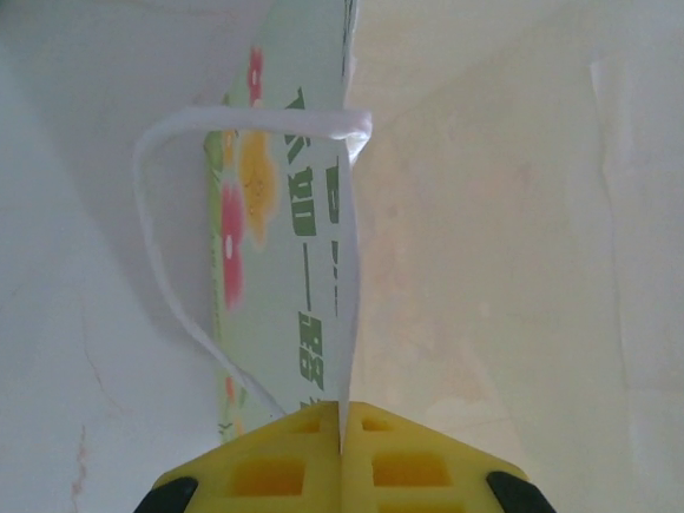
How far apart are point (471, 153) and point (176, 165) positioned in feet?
0.751

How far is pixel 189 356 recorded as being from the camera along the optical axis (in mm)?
326

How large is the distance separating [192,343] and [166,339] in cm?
1.8

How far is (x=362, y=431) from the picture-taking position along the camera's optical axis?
0.077 metres

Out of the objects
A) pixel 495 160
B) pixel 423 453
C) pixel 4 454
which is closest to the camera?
pixel 423 453

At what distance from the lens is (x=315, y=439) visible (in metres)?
0.075

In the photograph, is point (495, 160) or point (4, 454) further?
point (495, 160)

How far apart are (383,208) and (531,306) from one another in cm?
14.8

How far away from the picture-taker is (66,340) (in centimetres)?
30.8

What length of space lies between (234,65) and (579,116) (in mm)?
277

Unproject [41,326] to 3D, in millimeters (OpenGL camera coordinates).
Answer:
(-201, -47, -305)

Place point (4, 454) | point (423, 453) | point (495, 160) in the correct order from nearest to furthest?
1. point (423, 453)
2. point (4, 454)
3. point (495, 160)

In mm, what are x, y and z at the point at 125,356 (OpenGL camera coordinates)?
(-149, -69, -316)

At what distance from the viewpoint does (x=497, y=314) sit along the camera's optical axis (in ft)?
1.254

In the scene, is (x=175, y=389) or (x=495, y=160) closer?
(x=175, y=389)

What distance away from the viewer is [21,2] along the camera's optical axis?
1.027ft

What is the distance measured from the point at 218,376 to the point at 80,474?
10.9 cm

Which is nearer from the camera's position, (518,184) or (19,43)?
(19,43)

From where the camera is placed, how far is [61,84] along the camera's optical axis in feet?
1.036

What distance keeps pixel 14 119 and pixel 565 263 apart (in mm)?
423

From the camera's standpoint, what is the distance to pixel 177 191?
1.082 ft

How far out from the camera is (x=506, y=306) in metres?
0.383

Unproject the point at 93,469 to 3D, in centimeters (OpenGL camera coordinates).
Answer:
(-16.7, -14.4, -30.8)
